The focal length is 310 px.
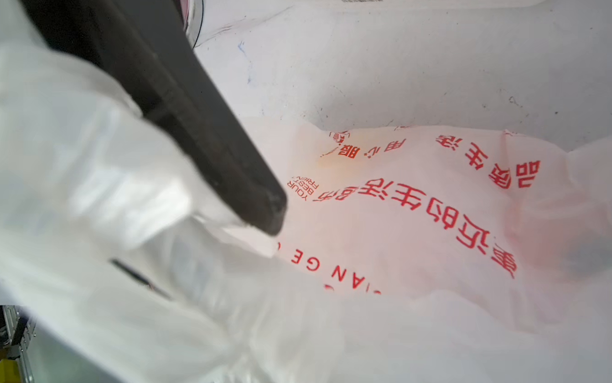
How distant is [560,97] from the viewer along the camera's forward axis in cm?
23.6

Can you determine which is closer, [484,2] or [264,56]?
[484,2]

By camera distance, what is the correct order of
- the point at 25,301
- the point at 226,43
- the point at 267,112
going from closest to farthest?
1. the point at 25,301
2. the point at 267,112
3. the point at 226,43

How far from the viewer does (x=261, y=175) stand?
0.069 metres

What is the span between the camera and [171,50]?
0.199 feet

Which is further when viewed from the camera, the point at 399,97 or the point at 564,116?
the point at 399,97

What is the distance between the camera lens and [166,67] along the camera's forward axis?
6.0cm

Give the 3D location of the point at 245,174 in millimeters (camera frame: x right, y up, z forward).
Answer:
(-14, 4, 68)

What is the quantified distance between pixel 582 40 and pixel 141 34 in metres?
0.292

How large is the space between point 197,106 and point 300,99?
0.298m

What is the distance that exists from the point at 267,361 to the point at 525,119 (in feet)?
0.838

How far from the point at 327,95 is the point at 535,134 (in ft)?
0.593

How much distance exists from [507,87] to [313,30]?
0.202 meters

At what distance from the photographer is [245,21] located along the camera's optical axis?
40.7 cm

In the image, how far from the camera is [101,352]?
0.193 feet

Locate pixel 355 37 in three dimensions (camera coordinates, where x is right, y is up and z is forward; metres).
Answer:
(0.050, 0.150, 0.321)

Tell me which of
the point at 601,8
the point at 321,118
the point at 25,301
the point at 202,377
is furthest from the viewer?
the point at 321,118

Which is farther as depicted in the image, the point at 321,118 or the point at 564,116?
the point at 321,118

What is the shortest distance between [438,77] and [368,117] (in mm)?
66

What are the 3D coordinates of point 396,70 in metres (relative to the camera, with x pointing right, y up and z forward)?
(0.084, 0.107, 0.297)

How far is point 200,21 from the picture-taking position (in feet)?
1.500

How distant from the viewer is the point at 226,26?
0.425 metres

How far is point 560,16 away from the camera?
0.239 metres
